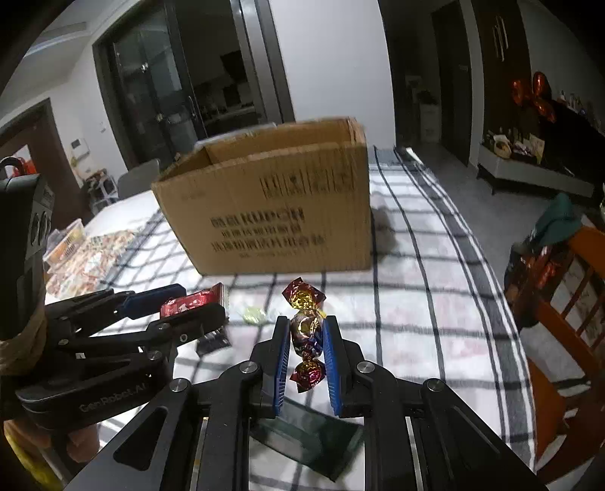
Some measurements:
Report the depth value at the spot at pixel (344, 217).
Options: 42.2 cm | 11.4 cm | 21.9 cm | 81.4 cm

21.9 cm

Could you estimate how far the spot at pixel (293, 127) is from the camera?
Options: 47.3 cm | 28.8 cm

28.8 cm

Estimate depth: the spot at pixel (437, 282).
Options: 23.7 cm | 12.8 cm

23.7 cm

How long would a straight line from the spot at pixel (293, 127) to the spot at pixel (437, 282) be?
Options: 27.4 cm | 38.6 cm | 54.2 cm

27.4 cm

